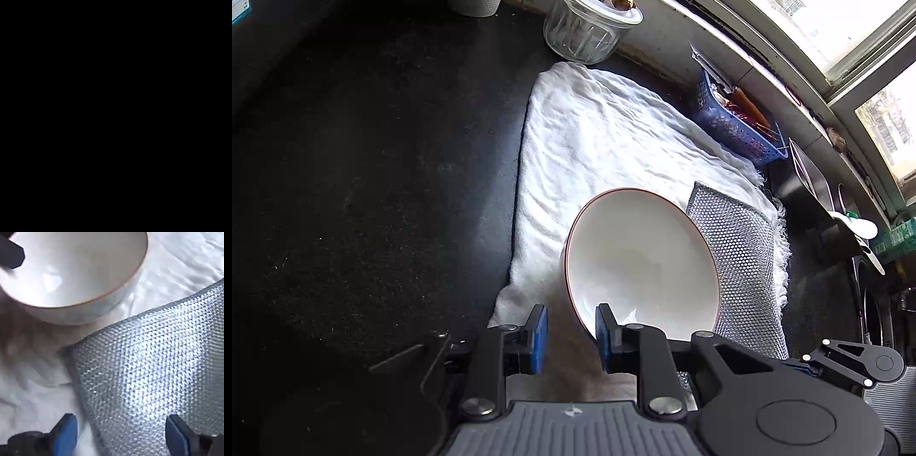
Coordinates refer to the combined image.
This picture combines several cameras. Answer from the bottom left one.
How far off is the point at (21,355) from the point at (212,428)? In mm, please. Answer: 152 mm.
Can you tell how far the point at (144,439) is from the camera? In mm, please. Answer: 183 mm.
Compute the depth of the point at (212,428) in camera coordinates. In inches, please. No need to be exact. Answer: 7 in.
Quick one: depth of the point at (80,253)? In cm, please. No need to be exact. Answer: 24 cm.
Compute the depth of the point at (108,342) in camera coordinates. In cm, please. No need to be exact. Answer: 22 cm.
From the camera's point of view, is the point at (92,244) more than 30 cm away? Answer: No.
